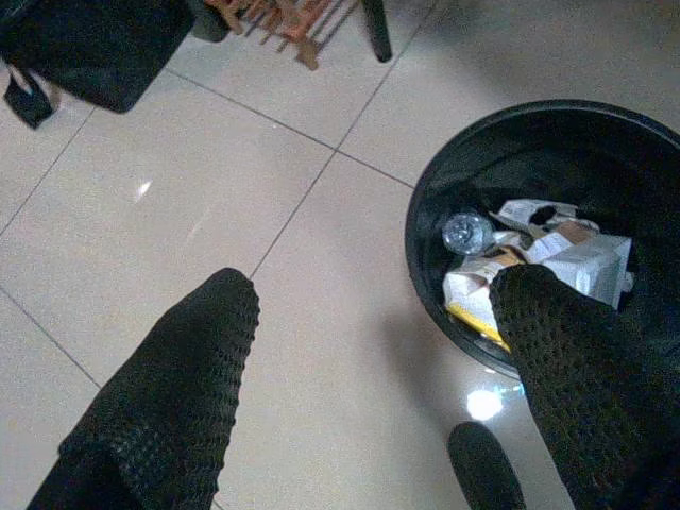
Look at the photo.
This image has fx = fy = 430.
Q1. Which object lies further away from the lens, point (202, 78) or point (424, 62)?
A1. point (202, 78)

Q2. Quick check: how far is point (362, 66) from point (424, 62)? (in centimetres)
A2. 10.7

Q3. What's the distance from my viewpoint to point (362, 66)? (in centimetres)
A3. 76.3

